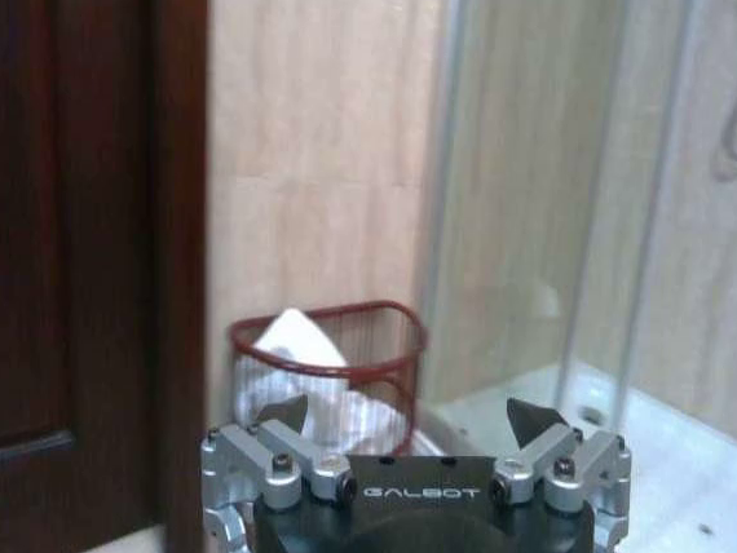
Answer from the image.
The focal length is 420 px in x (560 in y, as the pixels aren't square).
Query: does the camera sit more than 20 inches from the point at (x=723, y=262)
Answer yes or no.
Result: yes
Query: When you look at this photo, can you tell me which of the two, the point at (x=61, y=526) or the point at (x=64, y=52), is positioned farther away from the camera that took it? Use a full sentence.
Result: Checking the point at (x=61, y=526) against the point at (x=64, y=52), the farther from the camera turns out to be the point at (x=61, y=526).
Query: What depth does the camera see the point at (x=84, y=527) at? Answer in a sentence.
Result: The distance from the camera to the point at (x=84, y=527) comes out to 33.3 inches.
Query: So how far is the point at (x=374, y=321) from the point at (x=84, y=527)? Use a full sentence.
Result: Between the point at (x=374, y=321) and the point at (x=84, y=527), the distance is 25.7 inches.
